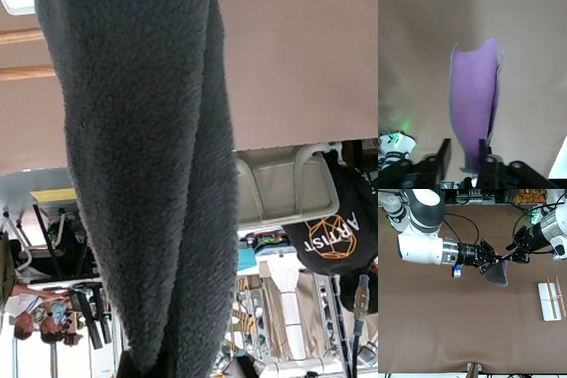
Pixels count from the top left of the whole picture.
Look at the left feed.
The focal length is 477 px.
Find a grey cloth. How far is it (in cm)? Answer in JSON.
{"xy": [146, 150], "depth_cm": 14.7}
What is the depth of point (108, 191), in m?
0.15
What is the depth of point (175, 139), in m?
0.15
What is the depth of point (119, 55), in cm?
14.5
